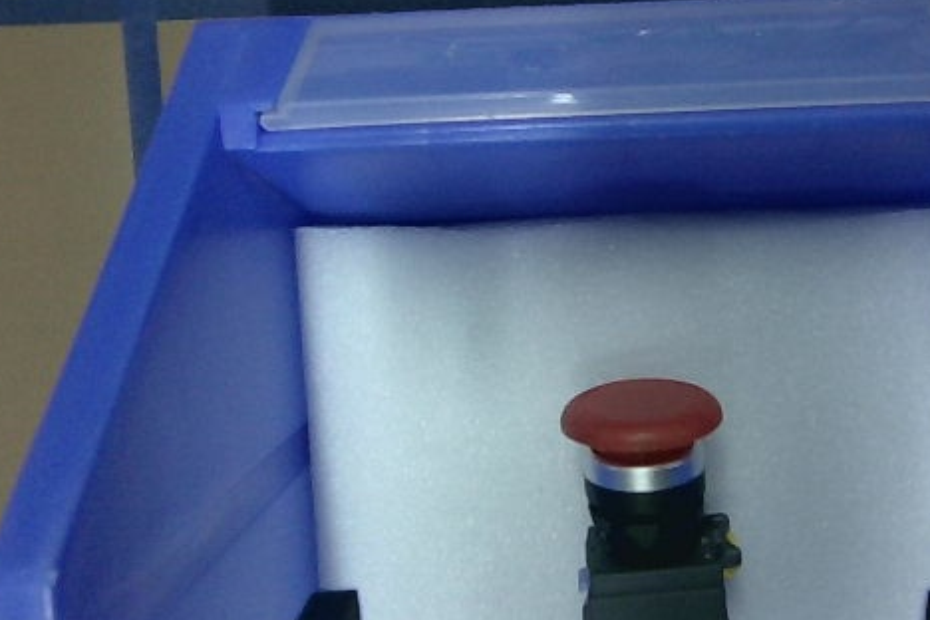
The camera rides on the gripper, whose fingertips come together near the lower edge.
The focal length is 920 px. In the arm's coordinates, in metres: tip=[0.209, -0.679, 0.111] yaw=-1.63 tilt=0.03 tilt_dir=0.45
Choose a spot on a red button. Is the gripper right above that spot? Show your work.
Red button: at (634, 422)
Where the gripper would land: (639, 509)
Error right in the picture ≈ 0.000 m
Error up in the picture ≈ 0.021 m
Picture right, in the arm's axes = (cos(yaw), sin(yaw)) = (cos(-1.63), sin(-1.63)) = (-0.059, -0.998)
Picture up, in the arm's axes = (-sin(yaw), cos(yaw)) = (0.998, -0.059)
Move = error right · picture right + error up · picture up = 0.000 · (-0.059, -0.998) + 0.021 · (0.998, -0.059) = (0.021, -0.001) m
Target = tip + move = (0.209, -0.679) + (0.021, -0.001) = (0.230, -0.680) m
Distance to move = √(0.021² + (-0.001)²) = 0.021 m
Lined up (within 0.02 m)? 0.021 ≥ 0.02, so no
